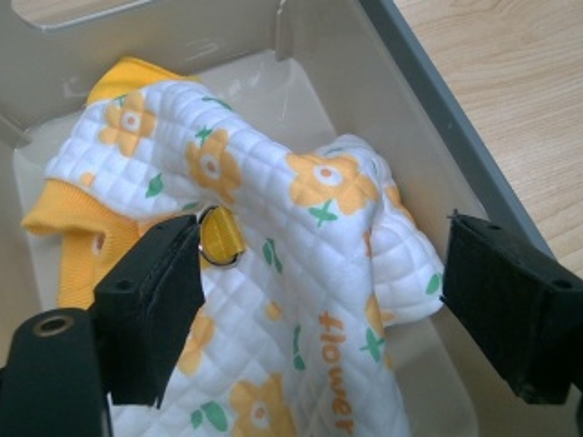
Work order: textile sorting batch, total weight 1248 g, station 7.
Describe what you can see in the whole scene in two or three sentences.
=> A white quilted garment with orange flowers, green leaves and yellow ribbed edging lies crumpled in a beige bin with a grey rim. A yellow tab with a metal ring sits on the fabric. Two black gripper fingers reach in from the sides, and a light wood-grain surface shows outside the bin.
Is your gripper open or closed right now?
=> My gripper is open.
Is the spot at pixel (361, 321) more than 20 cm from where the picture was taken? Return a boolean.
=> false
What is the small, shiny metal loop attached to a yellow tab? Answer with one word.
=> Ring
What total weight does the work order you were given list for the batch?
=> The work order lists a total weight of 1248 g.
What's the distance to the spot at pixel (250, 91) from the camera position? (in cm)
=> 23.3 cm
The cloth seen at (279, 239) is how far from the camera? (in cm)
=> 12.8 cm
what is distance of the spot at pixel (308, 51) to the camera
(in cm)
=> 22.1 cm
